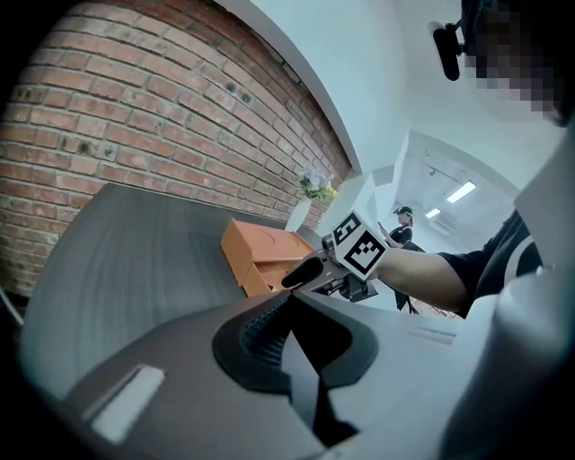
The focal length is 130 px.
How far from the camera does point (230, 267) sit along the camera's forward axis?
285 millimetres

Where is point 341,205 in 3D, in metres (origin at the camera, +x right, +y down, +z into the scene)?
(0.484, -0.208, 1.167)

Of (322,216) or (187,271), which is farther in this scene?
(322,216)

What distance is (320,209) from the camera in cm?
114.7

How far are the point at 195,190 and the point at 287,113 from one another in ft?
1.71

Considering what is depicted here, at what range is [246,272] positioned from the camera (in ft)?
0.79

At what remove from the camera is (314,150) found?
29.11 inches

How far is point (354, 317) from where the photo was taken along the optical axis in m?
0.06

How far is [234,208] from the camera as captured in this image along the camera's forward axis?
0.61 metres

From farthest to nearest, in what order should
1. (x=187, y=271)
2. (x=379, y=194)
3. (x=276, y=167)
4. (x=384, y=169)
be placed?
(x=379, y=194), (x=384, y=169), (x=276, y=167), (x=187, y=271)

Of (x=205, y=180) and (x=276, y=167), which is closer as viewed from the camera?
(x=205, y=180)

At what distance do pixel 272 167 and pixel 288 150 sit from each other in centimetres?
12.6

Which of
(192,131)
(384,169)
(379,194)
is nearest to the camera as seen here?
(192,131)

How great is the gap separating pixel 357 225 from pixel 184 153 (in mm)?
541

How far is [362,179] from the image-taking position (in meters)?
1.08

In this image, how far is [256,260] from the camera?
0.800 ft

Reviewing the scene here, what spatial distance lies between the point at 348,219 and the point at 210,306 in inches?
10.47

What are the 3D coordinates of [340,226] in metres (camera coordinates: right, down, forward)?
(0.090, -0.003, 0.228)

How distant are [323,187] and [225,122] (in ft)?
1.64

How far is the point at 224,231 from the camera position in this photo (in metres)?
0.41

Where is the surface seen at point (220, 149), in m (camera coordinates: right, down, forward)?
(-0.251, -0.293, 0.432)

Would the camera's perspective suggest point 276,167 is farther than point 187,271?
Yes

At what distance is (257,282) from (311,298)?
0.499 feet
